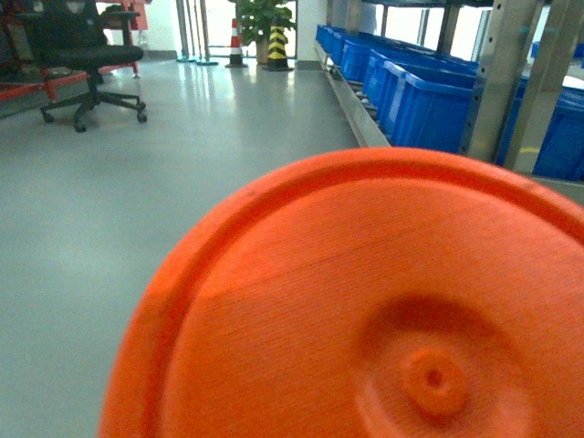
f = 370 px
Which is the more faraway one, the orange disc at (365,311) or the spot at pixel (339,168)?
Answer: The spot at pixel (339,168)
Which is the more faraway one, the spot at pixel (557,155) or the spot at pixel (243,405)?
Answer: The spot at pixel (557,155)
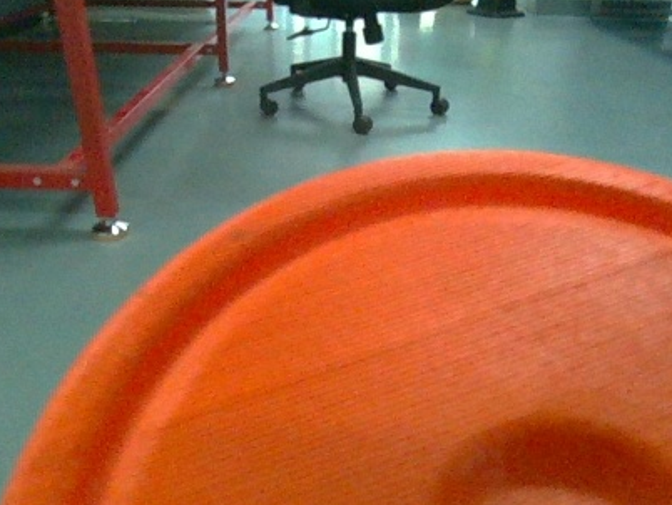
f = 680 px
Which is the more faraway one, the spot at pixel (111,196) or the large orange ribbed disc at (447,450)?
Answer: The spot at pixel (111,196)
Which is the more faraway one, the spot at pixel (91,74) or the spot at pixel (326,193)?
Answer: The spot at pixel (91,74)
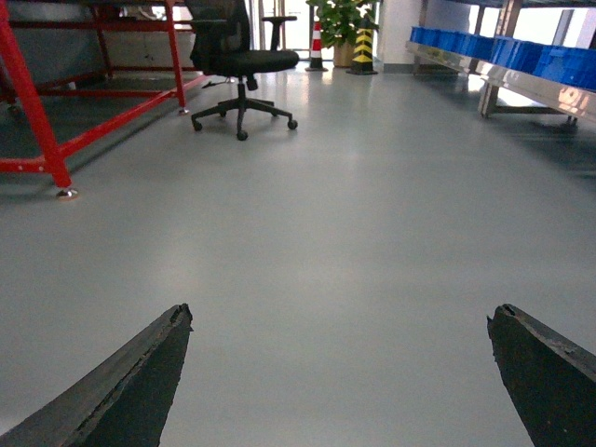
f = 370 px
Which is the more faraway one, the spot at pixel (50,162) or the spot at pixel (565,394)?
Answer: The spot at pixel (50,162)
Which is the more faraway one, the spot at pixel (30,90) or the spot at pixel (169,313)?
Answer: The spot at pixel (30,90)
